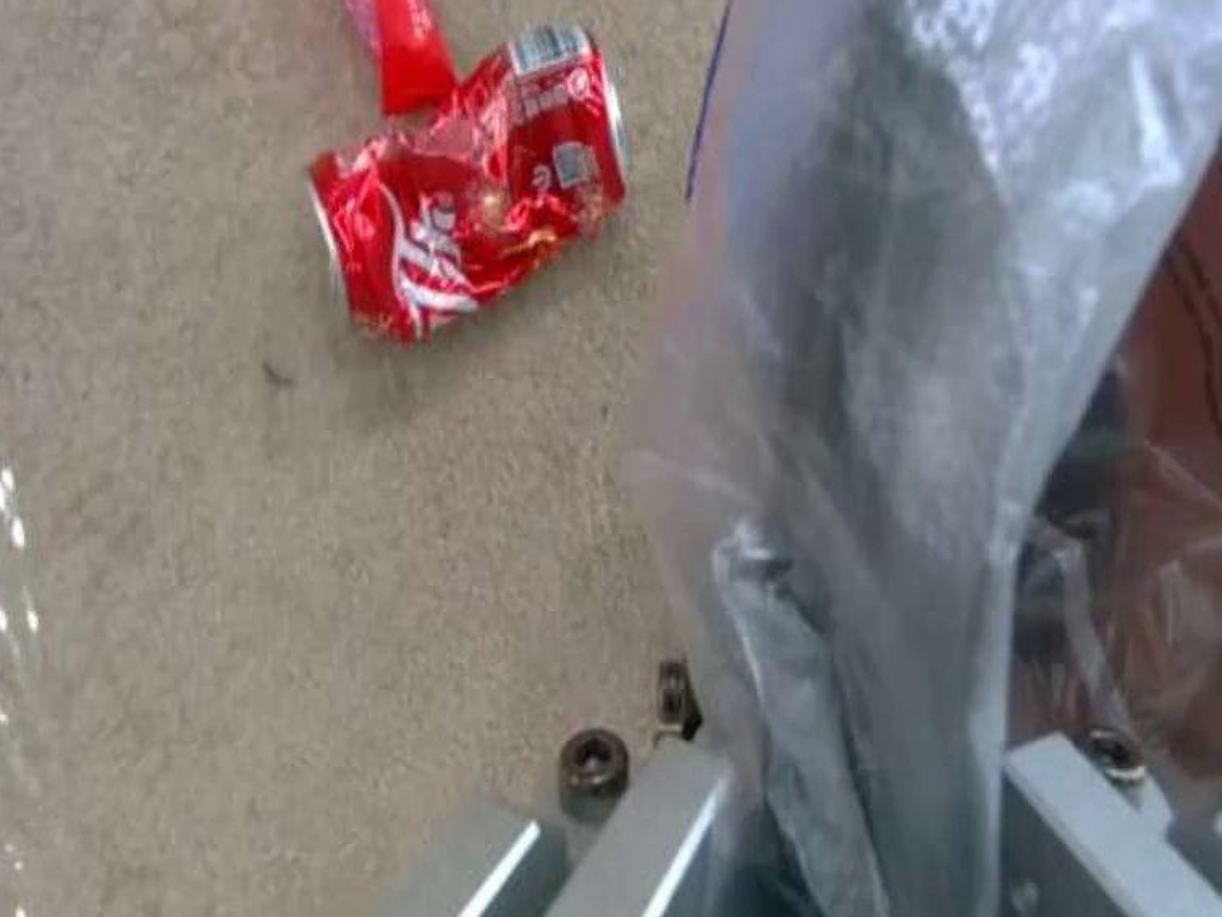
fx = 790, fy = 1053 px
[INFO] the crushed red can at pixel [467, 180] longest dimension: 12.7cm.
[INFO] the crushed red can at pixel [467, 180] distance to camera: 32.8cm.
